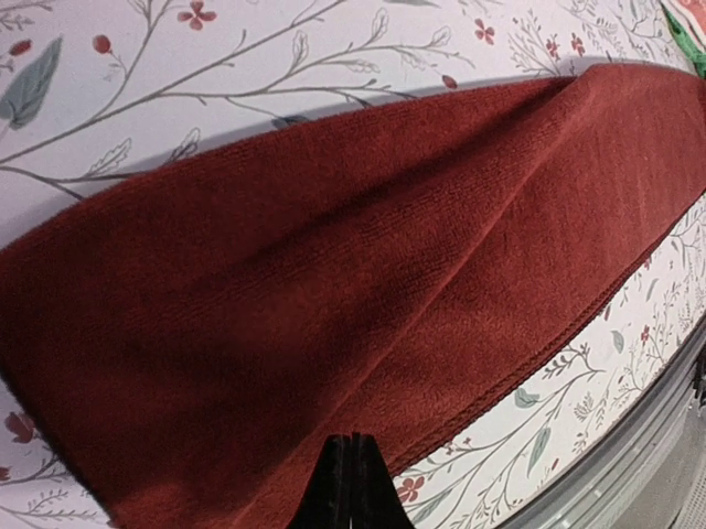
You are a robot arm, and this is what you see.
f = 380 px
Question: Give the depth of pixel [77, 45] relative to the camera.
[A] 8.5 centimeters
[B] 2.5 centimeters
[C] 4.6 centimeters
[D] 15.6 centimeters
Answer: A

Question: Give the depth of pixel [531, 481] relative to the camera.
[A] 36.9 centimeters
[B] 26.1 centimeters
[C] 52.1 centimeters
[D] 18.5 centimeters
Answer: D

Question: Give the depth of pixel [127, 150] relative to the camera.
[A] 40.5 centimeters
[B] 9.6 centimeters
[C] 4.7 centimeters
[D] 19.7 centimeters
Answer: B

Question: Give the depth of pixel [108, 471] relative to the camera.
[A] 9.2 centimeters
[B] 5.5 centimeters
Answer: A

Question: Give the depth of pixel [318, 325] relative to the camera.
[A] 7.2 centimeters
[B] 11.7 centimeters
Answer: B

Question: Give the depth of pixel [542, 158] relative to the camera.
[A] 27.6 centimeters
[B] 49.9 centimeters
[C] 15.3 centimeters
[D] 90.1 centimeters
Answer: C

